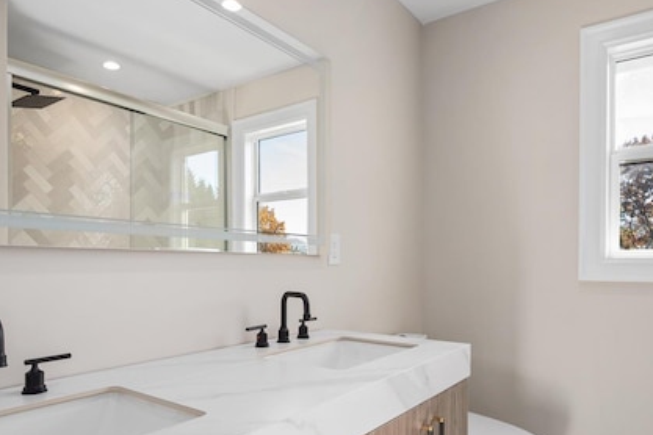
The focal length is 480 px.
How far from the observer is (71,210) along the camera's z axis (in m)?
1.05

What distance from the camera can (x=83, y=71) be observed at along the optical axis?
1132 mm

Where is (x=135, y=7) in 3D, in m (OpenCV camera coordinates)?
(-0.49, -0.53, 1.26)

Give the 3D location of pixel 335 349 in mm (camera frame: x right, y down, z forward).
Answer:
(31, 464, 1623)

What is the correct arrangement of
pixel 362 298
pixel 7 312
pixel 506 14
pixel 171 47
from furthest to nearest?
pixel 506 14 → pixel 362 298 → pixel 171 47 → pixel 7 312

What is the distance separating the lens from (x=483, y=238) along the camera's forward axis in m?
2.49

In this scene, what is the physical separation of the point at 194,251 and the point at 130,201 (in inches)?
9.8

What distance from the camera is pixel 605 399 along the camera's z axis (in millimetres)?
2125

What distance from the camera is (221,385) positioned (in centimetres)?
95

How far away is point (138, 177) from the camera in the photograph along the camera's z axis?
3.96 feet

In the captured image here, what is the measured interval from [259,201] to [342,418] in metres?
0.87

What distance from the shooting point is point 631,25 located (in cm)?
225

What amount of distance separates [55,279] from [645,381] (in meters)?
2.31

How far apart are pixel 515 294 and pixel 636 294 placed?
0.50 metres

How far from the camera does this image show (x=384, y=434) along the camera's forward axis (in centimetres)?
105

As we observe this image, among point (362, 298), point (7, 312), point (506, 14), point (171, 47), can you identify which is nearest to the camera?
point (7, 312)

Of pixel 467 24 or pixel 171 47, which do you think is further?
pixel 467 24

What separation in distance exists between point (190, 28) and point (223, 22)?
0.13 m

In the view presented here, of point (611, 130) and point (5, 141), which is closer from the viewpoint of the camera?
point (5, 141)

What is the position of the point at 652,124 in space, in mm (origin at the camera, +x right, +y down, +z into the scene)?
(1455, -407, 2232)

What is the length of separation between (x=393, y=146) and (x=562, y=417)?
60.4 inches

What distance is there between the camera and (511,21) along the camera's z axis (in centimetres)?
254
